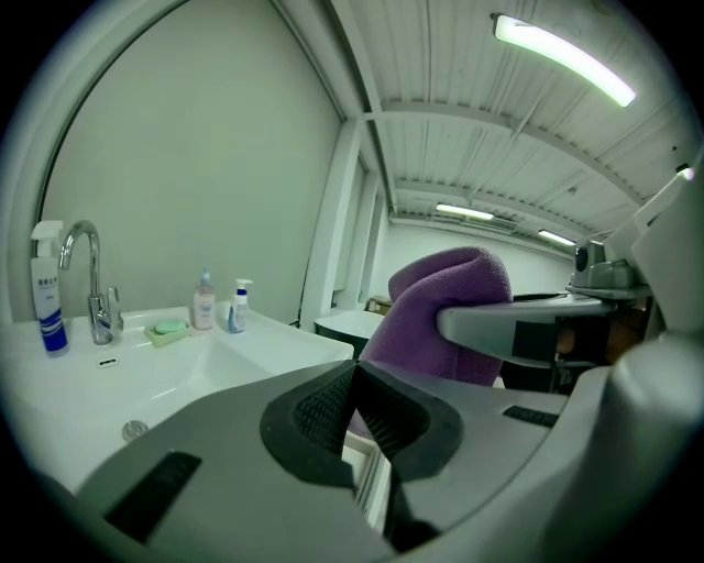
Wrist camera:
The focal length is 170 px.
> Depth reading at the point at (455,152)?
It's 5.7 ft away.
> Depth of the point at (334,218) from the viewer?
4.4 ft, roughly.
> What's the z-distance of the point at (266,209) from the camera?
Close to 2.7 ft.
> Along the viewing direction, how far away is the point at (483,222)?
10.4 ft or so.
